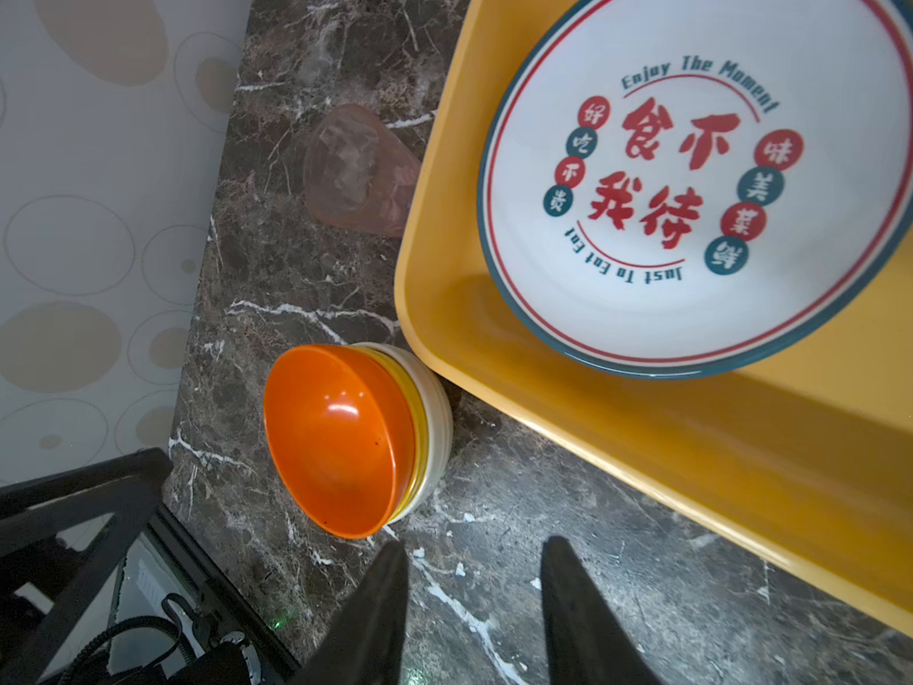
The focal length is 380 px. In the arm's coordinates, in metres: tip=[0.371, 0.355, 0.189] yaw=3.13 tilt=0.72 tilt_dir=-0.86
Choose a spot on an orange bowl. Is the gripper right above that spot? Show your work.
Orange bowl: pixel (336, 415)
Going straight down, the gripper lands at: (577, 463)
Gap right in the picture ~ -0.176 m
Gap up in the picture ~ 0.008 m
Picture right, in the arm's axes = (cos(yaw), sin(yaw)) = (cos(3.13), sin(3.13)) = (-1.000, 0.012)
Picture up, in the arm's axes = (-sin(yaw), cos(yaw)) = (-0.012, -1.000)
Move = gap right * picture right + gap up * picture up = -0.176 * (-1.000, 0.012) + 0.008 * (-0.012, -1.000) = (0.176, -0.010) m
New position = tip + move = (0.371, 0.355) + (0.176, -0.010) = (0.547, 0.345) m
Length of the move = sqrt(0.176**2 + (-0.010)**2) = 0.176 m
Lined up (within 0.02 m)? 0.176 >= 0.02, so no
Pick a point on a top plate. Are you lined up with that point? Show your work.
Top plate: pixel (713, 144)
Going straight down, the gripper lands at: (577, 463)
Gap right in the picture ~ 0.060 m
Gap up in the picture ~ 0.148 m
Picture right, in the arm's axes = (cos(yaw), sin(yaw)) = (cos(3.13), sin(3.13)) = (-1.000, 0.012)
Picture up, in the arm's axes = (-sin(yaw), cos(yaw)) = (-0.012, -1.000)
Move = gap right * picture right + gap up * picture up = 0.060 * (-1.000, 0.012) + 0.148 * (-0.012, -1.000) = (-0.062, -0.147) m
New position = tip + move = (0.371, 0.355) + (-0.062, -0.147) = (0.309, 0.208) m
Length of the move = sqrt((-0.062)**2 + (-0.147)**2) = 0.160 m
Lined up (within 0.02 m)? 0.160 >= 0.02, so no
